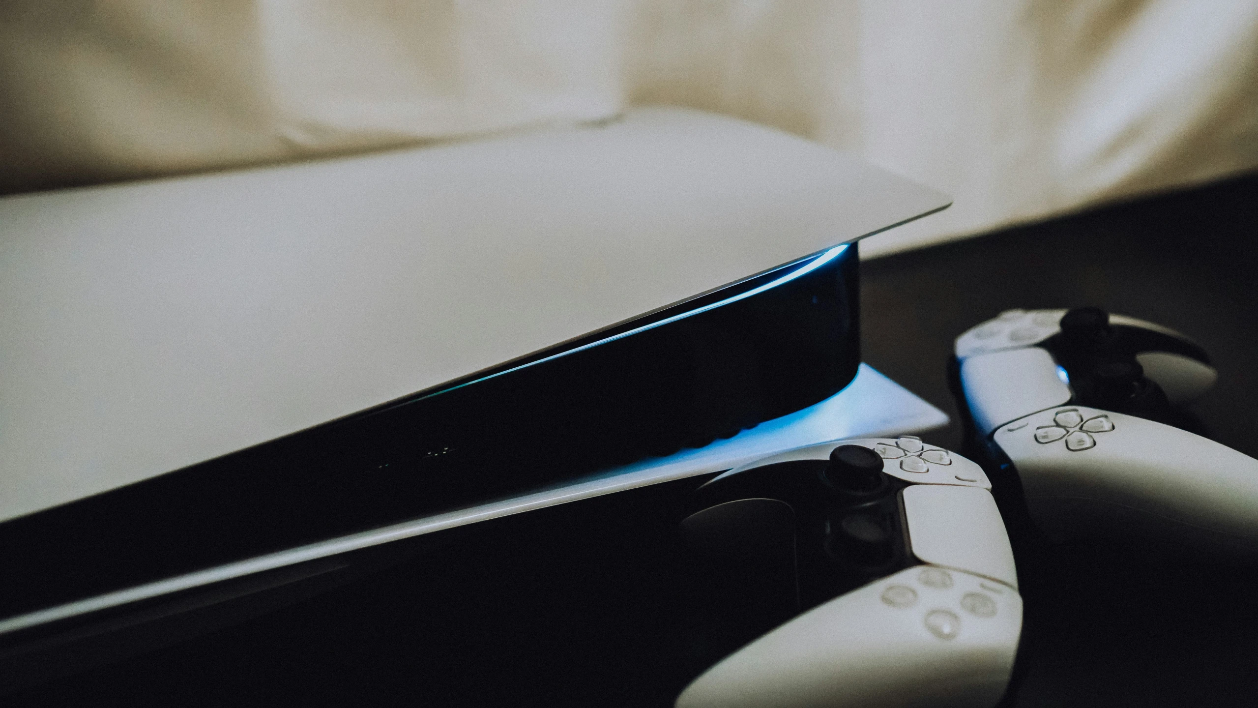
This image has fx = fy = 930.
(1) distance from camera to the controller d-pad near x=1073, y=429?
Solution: 0.296m
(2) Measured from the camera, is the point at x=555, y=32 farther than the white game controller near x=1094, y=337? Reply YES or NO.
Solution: YES
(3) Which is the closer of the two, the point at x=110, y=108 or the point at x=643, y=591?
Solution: The point at x=643, y=591
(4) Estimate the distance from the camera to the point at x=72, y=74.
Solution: 0.388m
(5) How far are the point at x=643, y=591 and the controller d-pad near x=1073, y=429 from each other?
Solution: 0.146m
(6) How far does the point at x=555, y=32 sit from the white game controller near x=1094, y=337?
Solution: 0.291m
